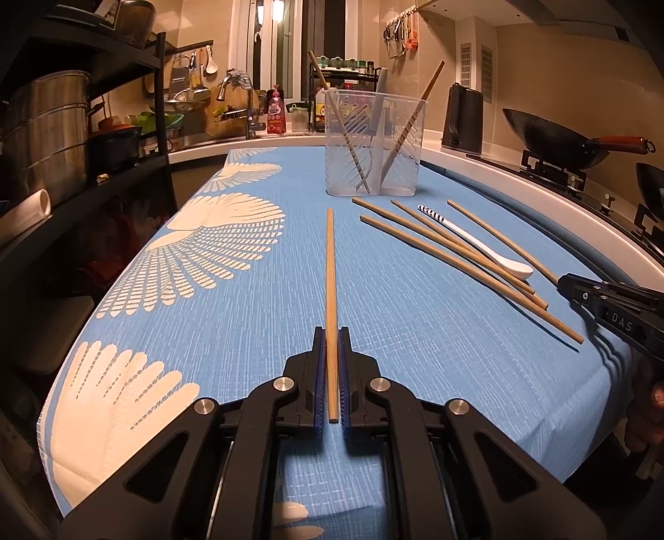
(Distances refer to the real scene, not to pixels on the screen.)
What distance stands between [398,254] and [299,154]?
0.531 m

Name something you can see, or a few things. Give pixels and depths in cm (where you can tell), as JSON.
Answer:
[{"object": "clear plastic holder", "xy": [374, 166]}, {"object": "wooden chopstick", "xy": [330, 266], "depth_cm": 19.3}, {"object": "blue patterned tablecloth", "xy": [233, 315], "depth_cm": 14.7}]

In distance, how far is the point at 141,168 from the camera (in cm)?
56.0

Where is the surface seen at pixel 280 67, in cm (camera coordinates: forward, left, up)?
(115.9, 31.2, 122.6)

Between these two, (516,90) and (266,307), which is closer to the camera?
(266,307)

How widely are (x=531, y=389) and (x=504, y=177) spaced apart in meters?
0.431

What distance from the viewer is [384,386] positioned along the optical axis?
0.076 metres

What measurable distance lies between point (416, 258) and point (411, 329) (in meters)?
0.085

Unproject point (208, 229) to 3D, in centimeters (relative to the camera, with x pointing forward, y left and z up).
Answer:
(25.3, 13.5, 4.5)

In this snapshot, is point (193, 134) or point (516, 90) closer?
point (516, 90)

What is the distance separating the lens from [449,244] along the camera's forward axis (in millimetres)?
220

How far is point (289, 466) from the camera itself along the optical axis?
73 millimetres

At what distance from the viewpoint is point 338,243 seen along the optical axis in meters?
0.230

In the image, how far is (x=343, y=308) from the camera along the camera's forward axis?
0.507 ft

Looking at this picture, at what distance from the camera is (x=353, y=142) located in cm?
32.3

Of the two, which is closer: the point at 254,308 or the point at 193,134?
the point at 254,308

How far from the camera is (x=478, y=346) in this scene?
0.403ft

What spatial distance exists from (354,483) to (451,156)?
633 mm
